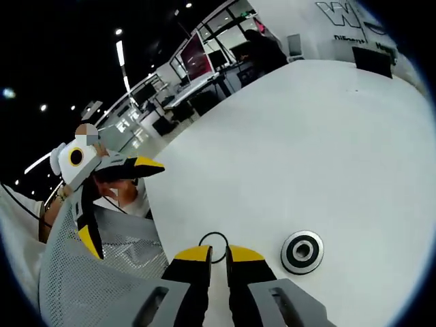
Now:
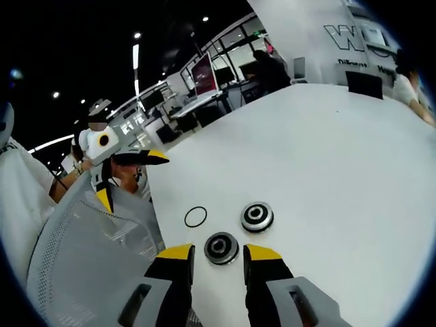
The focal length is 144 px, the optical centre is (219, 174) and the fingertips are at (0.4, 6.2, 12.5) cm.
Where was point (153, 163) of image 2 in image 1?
[144, 174]
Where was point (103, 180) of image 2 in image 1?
[84, 211]
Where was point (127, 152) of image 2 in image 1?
[109, 166]
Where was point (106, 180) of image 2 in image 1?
[90, 208]
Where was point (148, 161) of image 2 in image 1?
[136, 172]
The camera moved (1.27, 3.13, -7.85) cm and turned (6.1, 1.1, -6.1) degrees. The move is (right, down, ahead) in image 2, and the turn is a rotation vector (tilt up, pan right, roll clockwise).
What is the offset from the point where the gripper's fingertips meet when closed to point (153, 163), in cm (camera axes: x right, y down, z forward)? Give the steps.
In image 1: (144, 174)
Lens distortion: small
Corrected for the turn = (144, 174) rotated by (-6.1, -1.1, 6.1) degrees = (140, 181)
Parallax in y = 181 - 163 = 18 px
Pixels from centre = 181 - 174 = 7 px
Depth = (focal length · move down - pixels from centre · move ahead) / parallax = (144 · 3.13 - 7 · (-7.85)) / 18 = (450.72 - (-54.95)) / 18 = 505.67 / 18 = 28.1 cm
Right of the camera ≈ -13.9 cm
Down from the camera ≈ -2.4 cm
From the fingertips = (right, down, depth) - fingertips = (-13.9, -2.4, 28.1) - (0.4, 6.2, 12.5) = (-14.3, -8.6, 15.6) cm
Between the fingers? no
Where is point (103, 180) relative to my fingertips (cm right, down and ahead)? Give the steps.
In image 1: (84, 211)
Lens distortion: too large to triangulate
Depth by eye ≈ 20.8 cm
Right of the camera ≈ -21.9 cm
Down from the camera ≈ 1.1 cm
From the fingertips = (right, down, depth) - fingertips = (-21.9, 1.1, 20.8) - (0.4, 6.2, 12.5) = (-22.3, -5.1, 8.3) cm
Between the fingers? no
